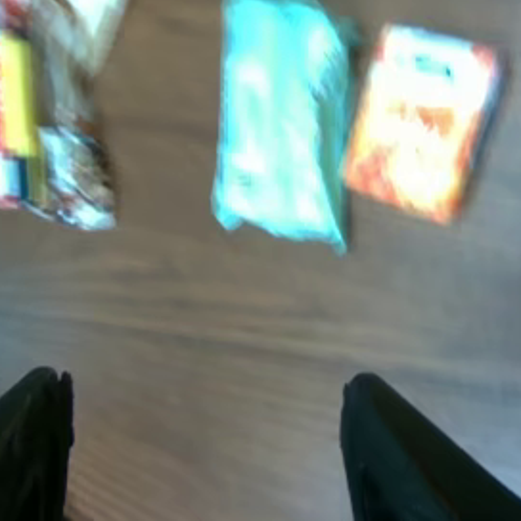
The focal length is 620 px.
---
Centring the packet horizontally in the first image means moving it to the left.
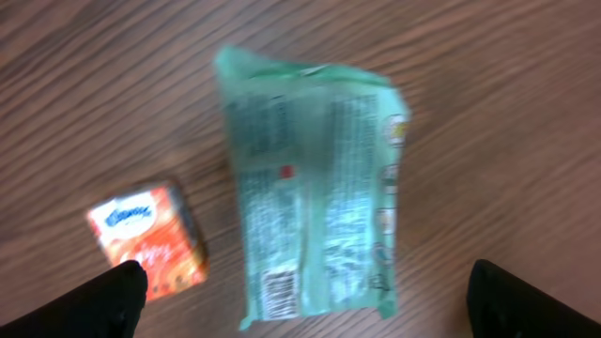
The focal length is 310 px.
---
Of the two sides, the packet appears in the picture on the left.
